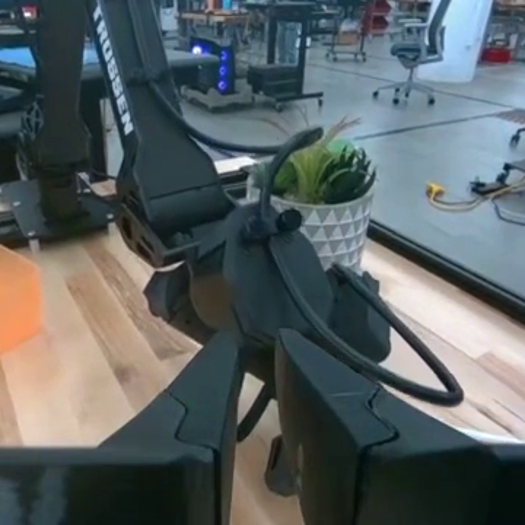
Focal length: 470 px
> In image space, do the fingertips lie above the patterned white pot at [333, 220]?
no
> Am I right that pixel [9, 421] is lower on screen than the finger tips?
yes
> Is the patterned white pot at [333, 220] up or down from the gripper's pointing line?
down
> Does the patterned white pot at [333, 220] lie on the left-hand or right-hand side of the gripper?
right
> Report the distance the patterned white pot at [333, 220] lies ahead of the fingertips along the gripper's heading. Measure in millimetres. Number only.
342
